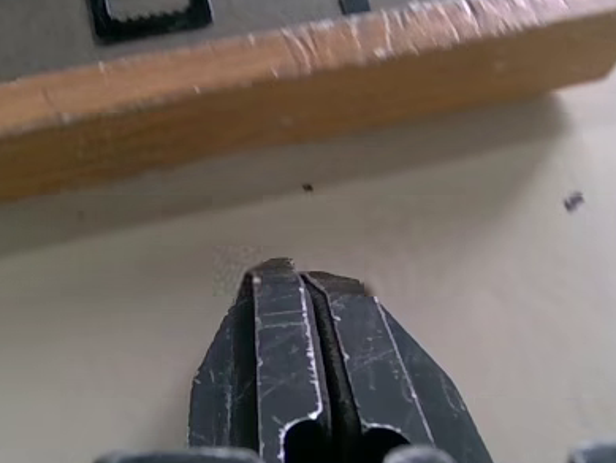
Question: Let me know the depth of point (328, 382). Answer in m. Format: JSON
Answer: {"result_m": 0.070}

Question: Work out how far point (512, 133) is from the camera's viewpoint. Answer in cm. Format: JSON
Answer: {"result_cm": 13.3}

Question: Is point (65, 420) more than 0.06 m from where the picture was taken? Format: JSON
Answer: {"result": true}

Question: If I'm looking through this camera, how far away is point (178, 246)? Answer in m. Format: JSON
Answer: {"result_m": 0.115}

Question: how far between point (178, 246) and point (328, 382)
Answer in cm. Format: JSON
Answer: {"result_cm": 5.4}

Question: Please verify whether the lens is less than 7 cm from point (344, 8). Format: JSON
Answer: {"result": false}

